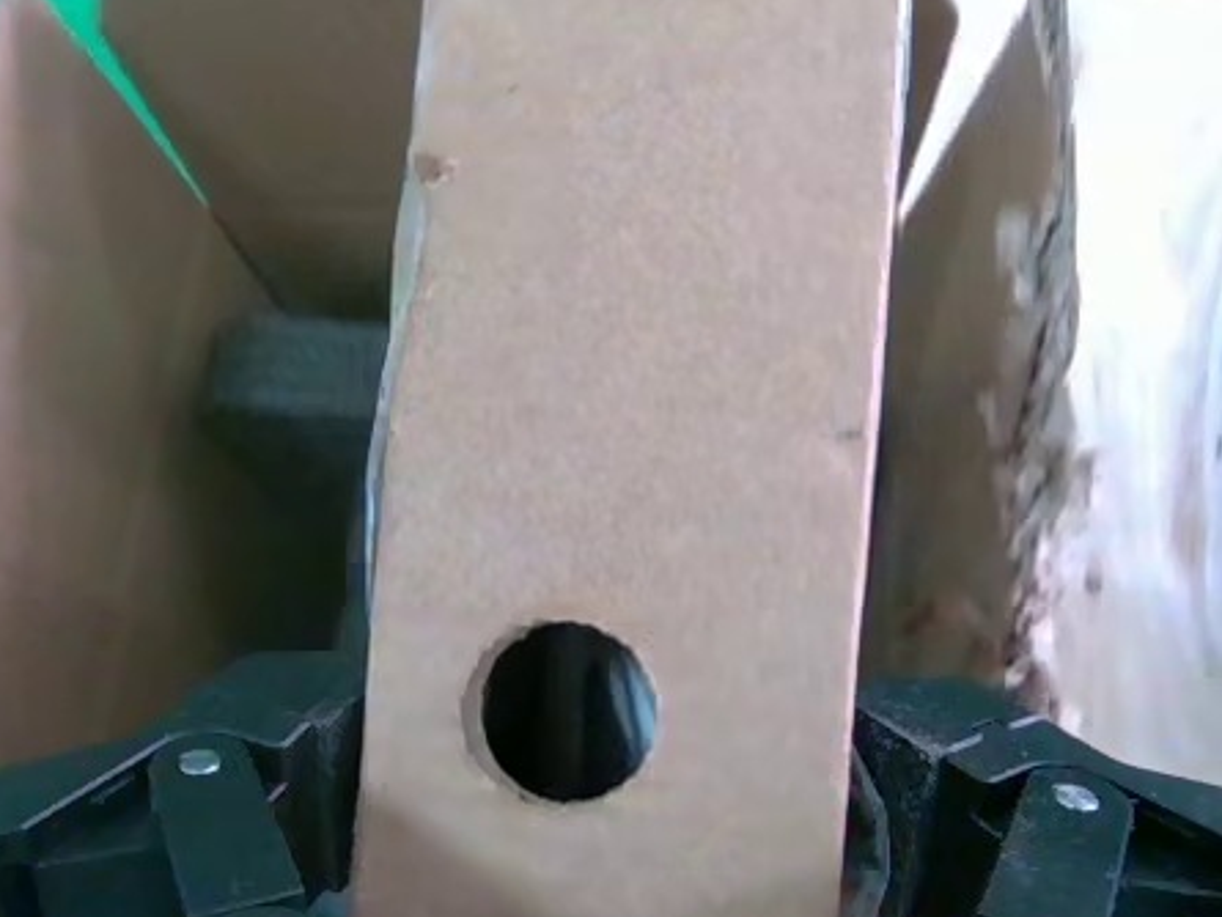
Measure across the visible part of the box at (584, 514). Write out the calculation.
True span ~ 4.8 cm
Opposite edges: (380, 499), (867, 536)
Span in the image = sqrt((867 - 380)**2 + (536 - 499)**2) = 488 px
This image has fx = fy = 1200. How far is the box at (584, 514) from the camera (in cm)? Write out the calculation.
Distance = focal length * true span / span in the image = 1200 * 4.8 / 488 = 11.8 cm
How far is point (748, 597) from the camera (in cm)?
11.7
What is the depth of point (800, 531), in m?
0.116
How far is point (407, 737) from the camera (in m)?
0.120
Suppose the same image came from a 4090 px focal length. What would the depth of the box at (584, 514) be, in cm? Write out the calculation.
Distance = focal length * true span / span in the image = 4090 * 4.8 / 488 = 40.2 cm
